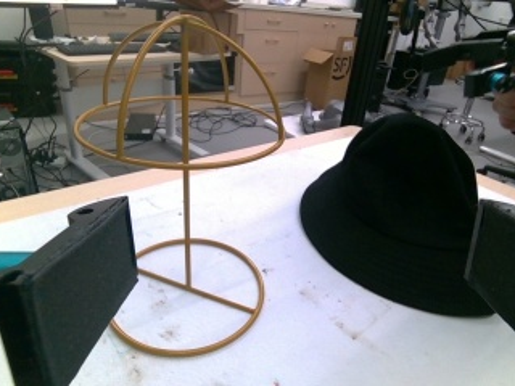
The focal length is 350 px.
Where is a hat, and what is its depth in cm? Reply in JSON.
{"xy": [407, 200], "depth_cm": 41.3}
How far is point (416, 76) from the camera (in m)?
3.569
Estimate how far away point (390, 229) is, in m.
0.417
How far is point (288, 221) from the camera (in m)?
0.494
